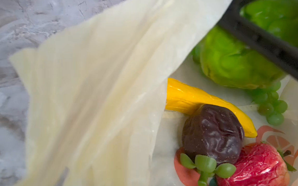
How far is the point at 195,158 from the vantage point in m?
0.143

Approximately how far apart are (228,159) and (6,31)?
0.793 feet

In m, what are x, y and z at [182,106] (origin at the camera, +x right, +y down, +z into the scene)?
(0.034, 0.013, 0.176)

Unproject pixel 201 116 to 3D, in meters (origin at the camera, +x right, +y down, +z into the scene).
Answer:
(0.045, 0.020, 0.151)

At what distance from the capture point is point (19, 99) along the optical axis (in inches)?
6.05

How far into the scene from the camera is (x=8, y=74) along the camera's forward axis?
163 millimetres

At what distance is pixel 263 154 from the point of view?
5.88 inches

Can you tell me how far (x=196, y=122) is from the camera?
0.151 meters

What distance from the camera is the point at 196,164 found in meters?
0.142

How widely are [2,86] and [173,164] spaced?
167mm

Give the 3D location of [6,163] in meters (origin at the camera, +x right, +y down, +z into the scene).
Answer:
(-0.109, 0.050, 0.124)

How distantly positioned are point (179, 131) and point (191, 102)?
0.095ft

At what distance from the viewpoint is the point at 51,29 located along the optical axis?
208mm

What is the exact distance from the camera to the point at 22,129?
141mm

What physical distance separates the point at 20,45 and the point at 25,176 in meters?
0.125

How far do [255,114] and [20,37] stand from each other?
0.946ft

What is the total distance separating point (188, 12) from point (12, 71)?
16.7 cm

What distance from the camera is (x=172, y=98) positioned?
0.556 feet
